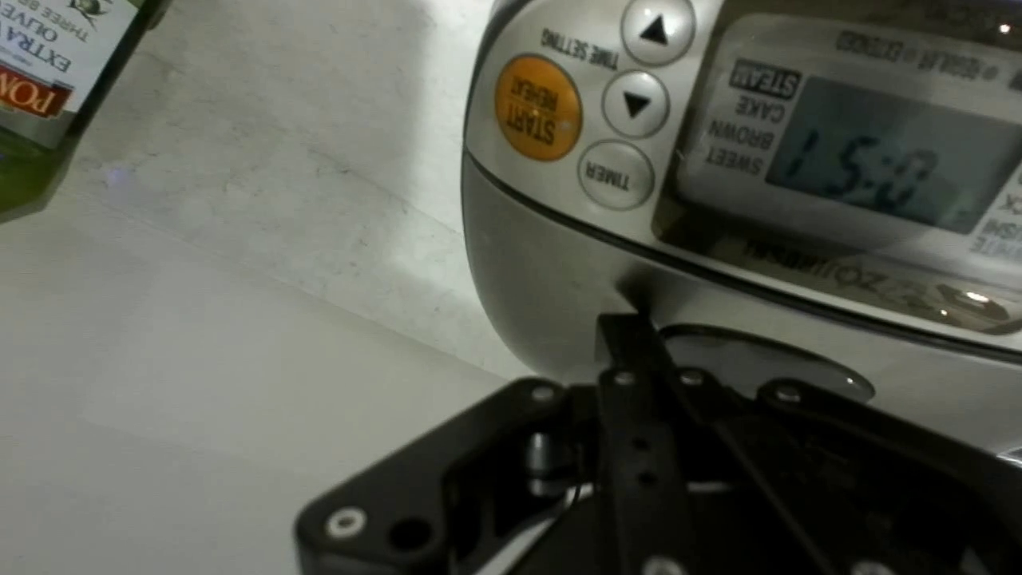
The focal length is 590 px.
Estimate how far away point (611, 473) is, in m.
0.089
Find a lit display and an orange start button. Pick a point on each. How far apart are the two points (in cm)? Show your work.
Lit display: pixel (886, 152), depth ≈ 12.3 cm
Orange start button: pixel (539, 108), depth ≈ 14.4 cm
Offset in the image plane ≈ 7.4 cm
Depth offset = 14.4 - 12.3 = 2.1 cm
Total distance = √(offset in the image plane² + depth offset²) = √(7.4² + 2.1²) = 7.7 cm
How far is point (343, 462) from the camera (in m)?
0.684
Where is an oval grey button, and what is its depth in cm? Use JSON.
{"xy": [766, 362], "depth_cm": 16.5}
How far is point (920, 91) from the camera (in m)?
0.116
